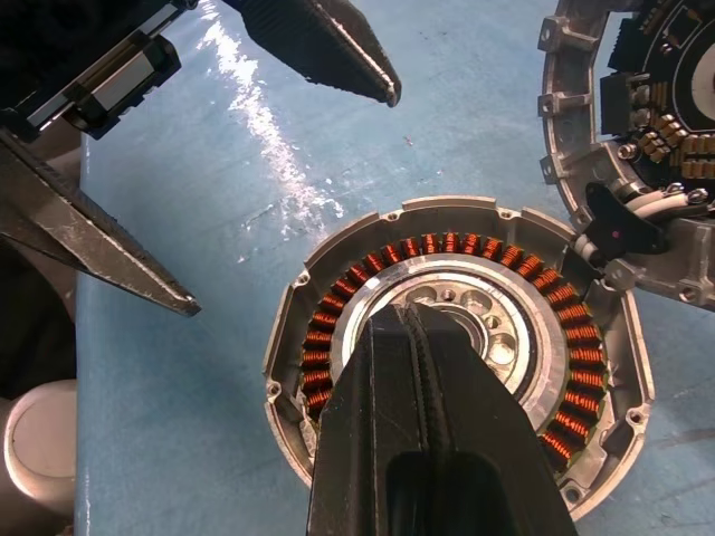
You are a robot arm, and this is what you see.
Give me the direct distance from pixel (394, 174) to pixel (581, 298).
a) 46 millimeters b) 100 millimeters
b)
Give me the direct distance from pixel (650, 271) to pixel (508, 227).
a) 9 millimeters b) 15 millimeters c) 24 millimeters d) 39 millimeters
d)
Give me the direct distance from pixel (527, 283) to pixel (556, 91).
a) 89 millimeters b) 51 millimeters
b)
Tell me the distance between the camera and pixel (650, 271).
a) 343 millimeters b) 101 millimeters c) 186 millimeters d) 632 millimeters
b)
Identify whichever of pixel (394, 174) and pixel (492, 315) lies farther from the camera.
a) pixel (492, 315) b) pixel (394, 174)
b)
